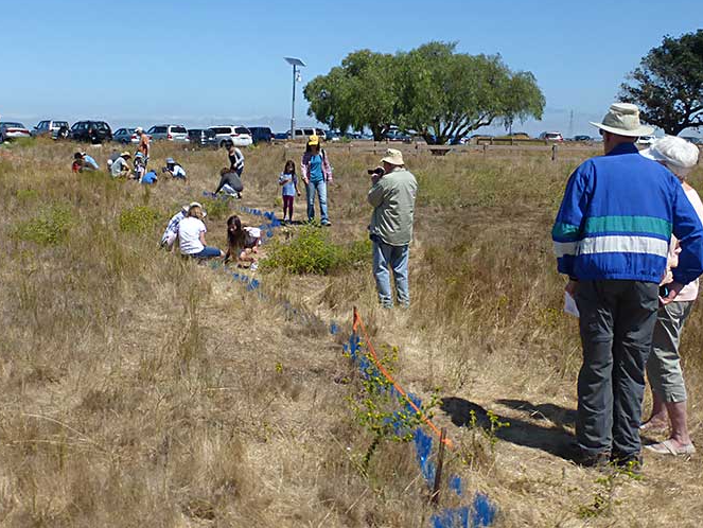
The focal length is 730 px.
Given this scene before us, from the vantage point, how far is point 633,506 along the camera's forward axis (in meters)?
3.53

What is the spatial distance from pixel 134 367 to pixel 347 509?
2.16m

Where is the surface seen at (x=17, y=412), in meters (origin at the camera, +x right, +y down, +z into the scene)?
(-1.79, 0.80, 3.92)

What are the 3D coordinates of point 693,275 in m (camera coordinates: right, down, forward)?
(1.82, 0.06, 3.85)

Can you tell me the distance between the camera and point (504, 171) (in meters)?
22.1

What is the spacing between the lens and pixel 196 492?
329 cm

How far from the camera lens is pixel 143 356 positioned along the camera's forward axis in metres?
4.99

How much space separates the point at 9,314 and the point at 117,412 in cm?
194

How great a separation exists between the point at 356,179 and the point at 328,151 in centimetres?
930

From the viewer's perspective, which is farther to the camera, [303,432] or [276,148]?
[276,148]

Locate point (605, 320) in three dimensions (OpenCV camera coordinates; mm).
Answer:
(1314, 293, 3742)

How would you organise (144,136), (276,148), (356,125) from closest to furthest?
(144,136) → (276,148) → (356,125)

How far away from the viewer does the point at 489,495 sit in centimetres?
358

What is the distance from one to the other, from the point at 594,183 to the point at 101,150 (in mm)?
27042

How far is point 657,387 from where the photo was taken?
4.18 m

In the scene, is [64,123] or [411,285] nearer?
[411,285]

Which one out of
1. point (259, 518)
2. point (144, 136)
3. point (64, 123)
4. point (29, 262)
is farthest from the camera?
point (64, 123)

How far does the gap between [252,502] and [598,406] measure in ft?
6.05

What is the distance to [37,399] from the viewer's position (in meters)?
4.24

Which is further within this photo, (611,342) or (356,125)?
(356,125)

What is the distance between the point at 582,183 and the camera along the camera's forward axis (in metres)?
3.70

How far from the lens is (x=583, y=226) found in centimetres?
373

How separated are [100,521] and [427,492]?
1.46 m
